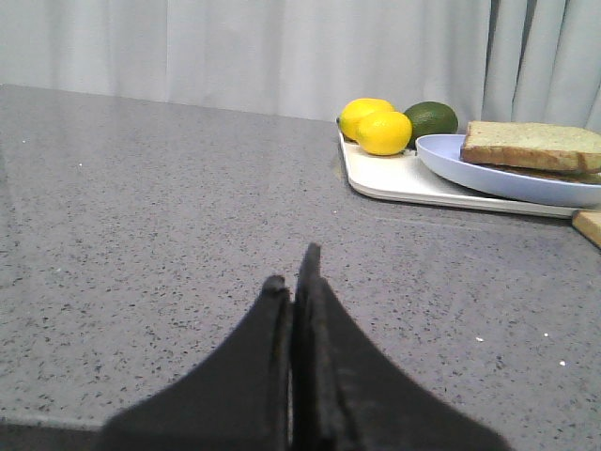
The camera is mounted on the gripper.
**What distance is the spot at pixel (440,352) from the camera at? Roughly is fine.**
10 inches.

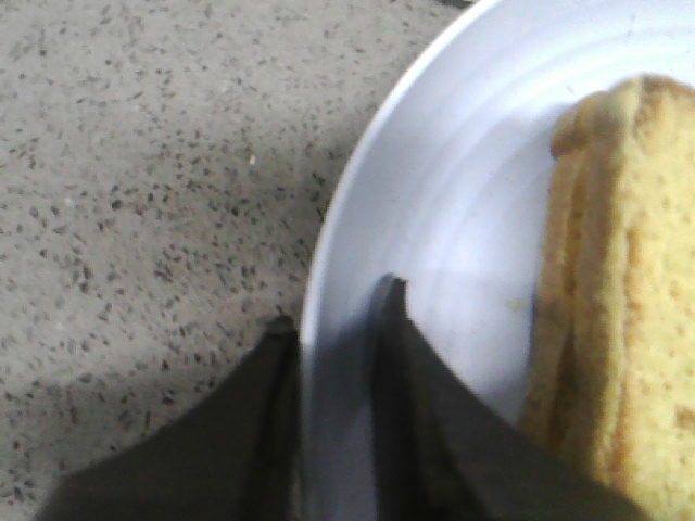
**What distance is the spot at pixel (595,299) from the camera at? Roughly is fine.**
5 inches.

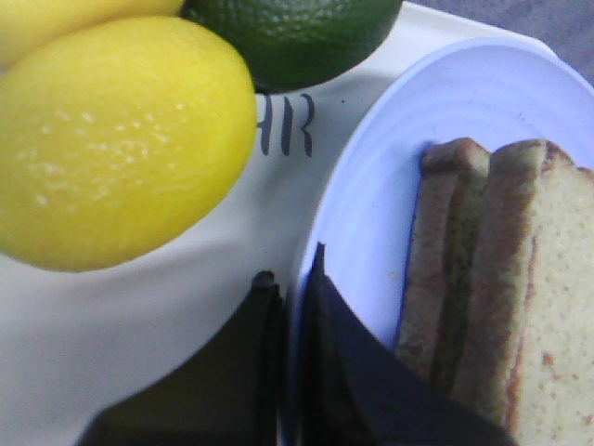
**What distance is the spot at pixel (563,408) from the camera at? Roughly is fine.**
6 inches.

